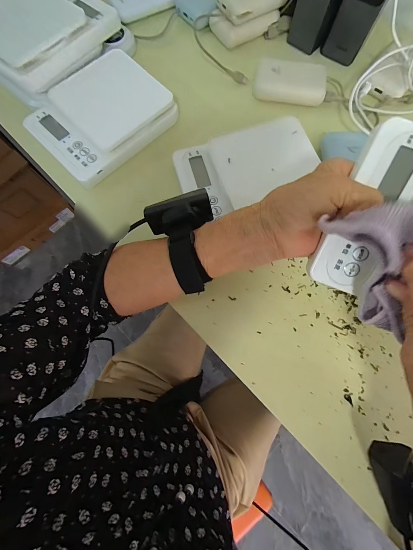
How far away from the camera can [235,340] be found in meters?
0.286

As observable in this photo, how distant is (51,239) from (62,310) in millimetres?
1104

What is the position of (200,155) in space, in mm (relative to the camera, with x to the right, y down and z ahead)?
(-7, -157, 327)

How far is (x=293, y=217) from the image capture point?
198 millimetres

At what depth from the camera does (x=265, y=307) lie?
11.59 inches

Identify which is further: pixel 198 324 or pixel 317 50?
pixel 317 50

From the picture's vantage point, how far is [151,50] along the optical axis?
398mm

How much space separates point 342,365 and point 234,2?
1.709 feet

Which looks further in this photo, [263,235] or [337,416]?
[337,416]

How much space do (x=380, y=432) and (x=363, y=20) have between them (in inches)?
20.74

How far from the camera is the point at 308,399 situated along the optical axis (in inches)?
10.61

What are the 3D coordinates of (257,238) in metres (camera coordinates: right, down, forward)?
(0.045, -0.033, 0.223)

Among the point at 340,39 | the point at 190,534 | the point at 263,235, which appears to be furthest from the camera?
the point at 340,39

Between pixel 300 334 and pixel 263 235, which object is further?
pixel 300 334

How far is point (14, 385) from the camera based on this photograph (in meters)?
0.184

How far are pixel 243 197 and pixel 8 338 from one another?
10.51 inches

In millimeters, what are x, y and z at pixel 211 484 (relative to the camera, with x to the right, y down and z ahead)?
(8, 317, 379)

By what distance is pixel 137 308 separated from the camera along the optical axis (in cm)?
27.4

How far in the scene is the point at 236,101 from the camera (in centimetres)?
38.2

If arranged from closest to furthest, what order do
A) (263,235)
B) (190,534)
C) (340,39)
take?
1. (263,235)
2. (190,534)
3. (340,39)

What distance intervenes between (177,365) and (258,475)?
0.260 metres

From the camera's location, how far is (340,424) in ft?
0.862

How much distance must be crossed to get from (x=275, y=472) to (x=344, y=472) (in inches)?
32.69
